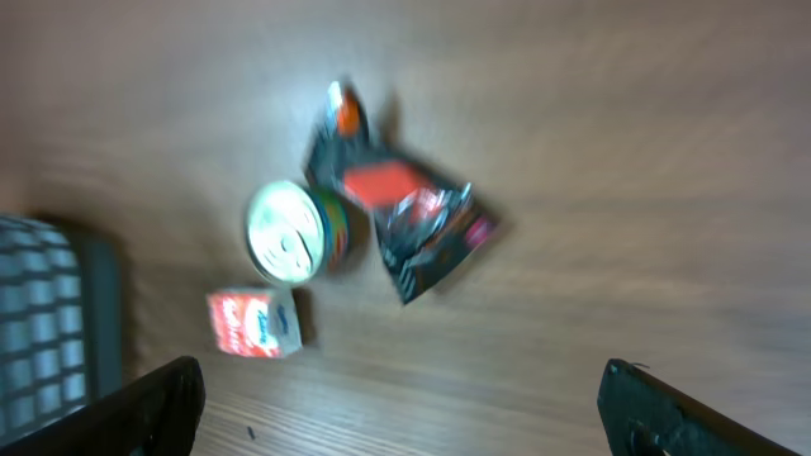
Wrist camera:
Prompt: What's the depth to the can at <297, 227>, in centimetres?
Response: Roughly 28.4 cm

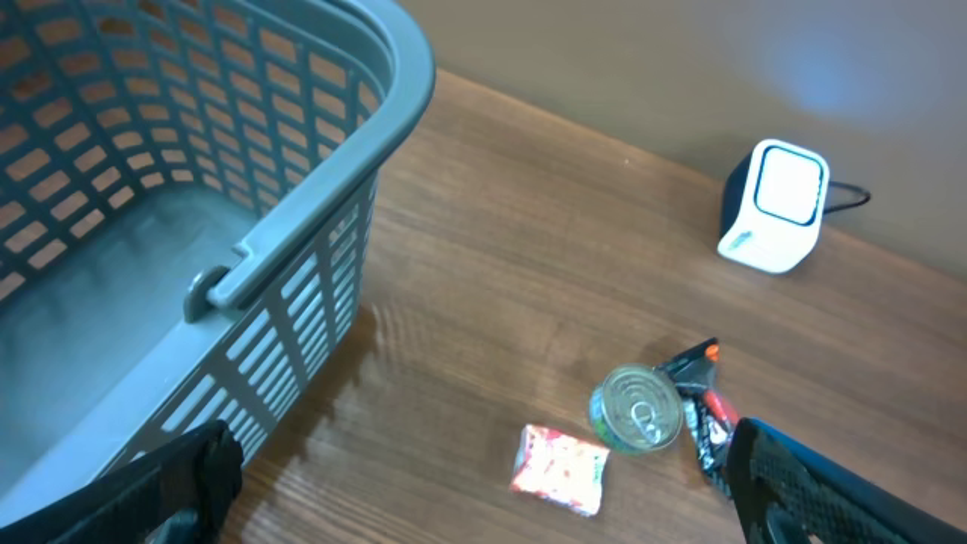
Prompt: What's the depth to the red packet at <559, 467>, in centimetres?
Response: Roughly 38.7 cm

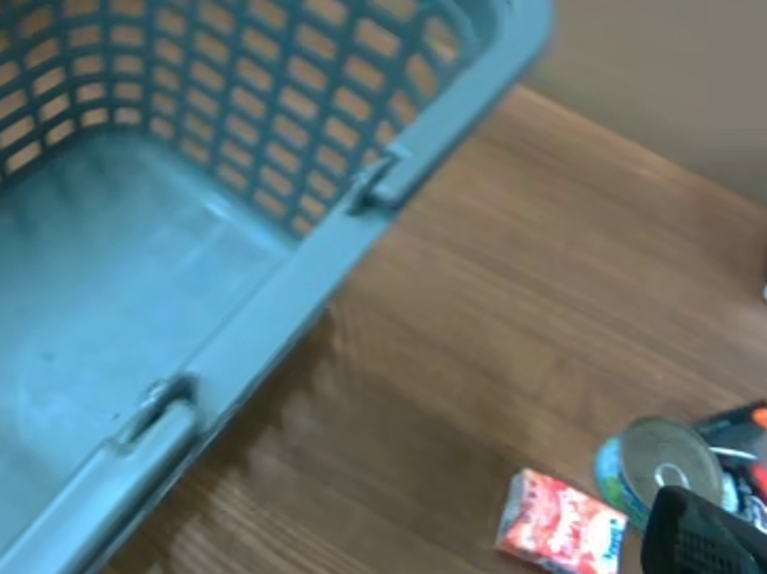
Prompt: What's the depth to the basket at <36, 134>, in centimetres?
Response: Roughly 47.4 cm

